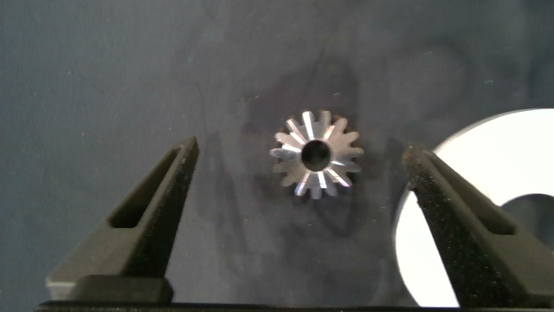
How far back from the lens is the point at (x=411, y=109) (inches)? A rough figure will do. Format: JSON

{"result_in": 6}

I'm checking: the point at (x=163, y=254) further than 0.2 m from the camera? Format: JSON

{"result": false}

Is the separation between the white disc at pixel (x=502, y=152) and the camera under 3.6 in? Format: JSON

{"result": false}

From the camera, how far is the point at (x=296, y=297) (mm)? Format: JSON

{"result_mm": 175}

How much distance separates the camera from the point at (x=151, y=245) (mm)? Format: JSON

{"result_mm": 78}

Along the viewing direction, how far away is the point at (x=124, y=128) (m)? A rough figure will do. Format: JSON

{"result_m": 0.16}

